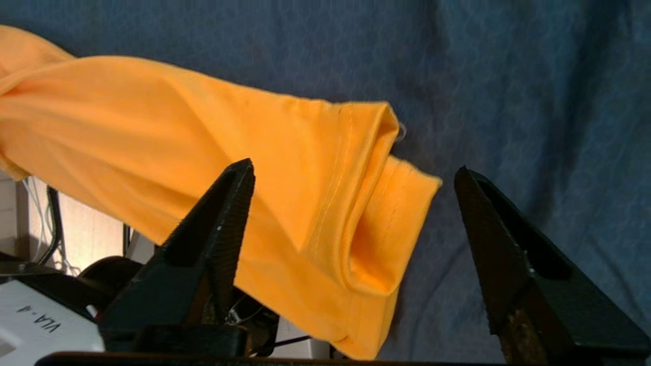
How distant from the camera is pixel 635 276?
5.70 inches

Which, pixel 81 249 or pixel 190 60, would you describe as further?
pixel 81 249

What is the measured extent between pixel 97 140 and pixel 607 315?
26.8cm

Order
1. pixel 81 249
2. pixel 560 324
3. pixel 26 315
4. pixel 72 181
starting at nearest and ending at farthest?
pixel 560 324 < pixel 72 181 < pixel 26 315 < pixel 81 249

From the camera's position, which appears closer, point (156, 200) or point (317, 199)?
point (317, 199)

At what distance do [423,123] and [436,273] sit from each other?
7.9cm

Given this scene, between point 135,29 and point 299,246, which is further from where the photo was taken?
point 135,29

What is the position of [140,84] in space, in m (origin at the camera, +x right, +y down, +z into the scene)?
(-0.109, -0.057, 0.190)

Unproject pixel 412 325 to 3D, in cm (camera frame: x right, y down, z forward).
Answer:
(5.0, 8.4, 19.4)

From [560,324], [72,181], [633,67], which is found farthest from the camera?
[72,181]

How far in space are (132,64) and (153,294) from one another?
172mm

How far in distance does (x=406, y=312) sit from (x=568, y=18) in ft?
0.527

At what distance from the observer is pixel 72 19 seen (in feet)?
0.760

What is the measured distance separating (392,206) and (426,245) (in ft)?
0.135

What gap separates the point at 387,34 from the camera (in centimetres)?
15.5

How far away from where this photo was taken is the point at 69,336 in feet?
1.182

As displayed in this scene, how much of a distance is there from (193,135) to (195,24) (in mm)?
69

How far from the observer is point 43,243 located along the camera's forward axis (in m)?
1.392

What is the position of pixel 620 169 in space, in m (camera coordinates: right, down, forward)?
(0.123, -0.006, 0.138)

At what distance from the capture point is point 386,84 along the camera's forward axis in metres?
0.159

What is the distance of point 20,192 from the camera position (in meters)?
1.296

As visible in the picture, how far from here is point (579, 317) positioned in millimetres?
64

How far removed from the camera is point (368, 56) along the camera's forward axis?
160 millimetres
